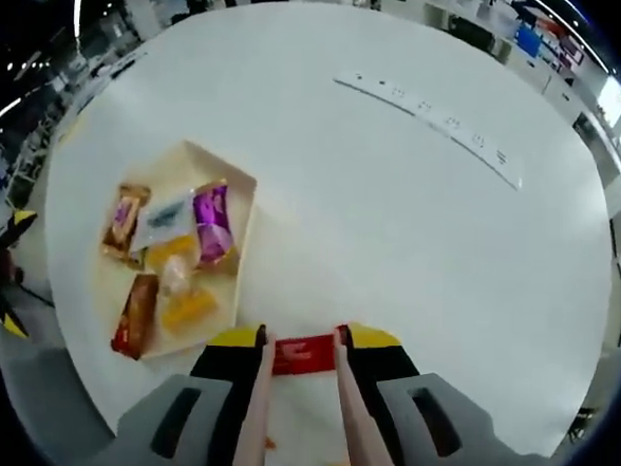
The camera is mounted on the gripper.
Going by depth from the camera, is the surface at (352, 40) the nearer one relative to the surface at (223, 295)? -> no
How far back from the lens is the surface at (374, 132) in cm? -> 22.8 centimetres
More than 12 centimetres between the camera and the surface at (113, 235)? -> yes
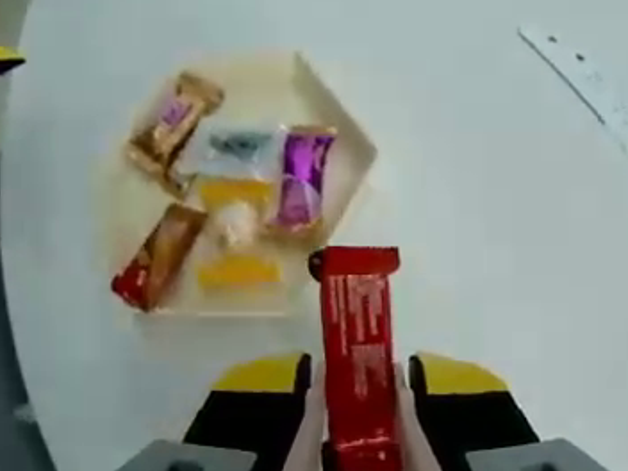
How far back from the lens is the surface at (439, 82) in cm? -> 28.6 centimetres
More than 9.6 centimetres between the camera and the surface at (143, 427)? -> yes
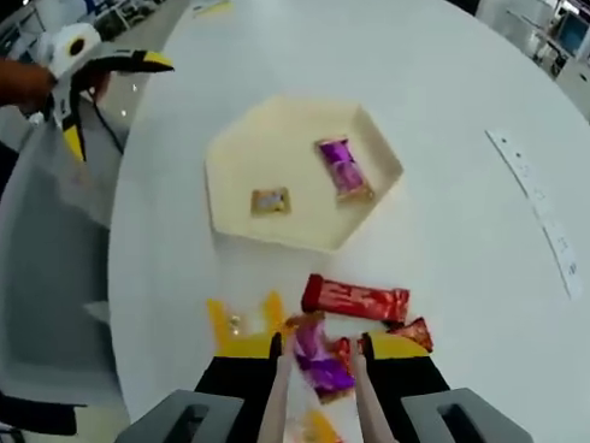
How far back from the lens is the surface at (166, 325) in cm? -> 22.9 centimetres
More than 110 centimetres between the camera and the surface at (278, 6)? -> no
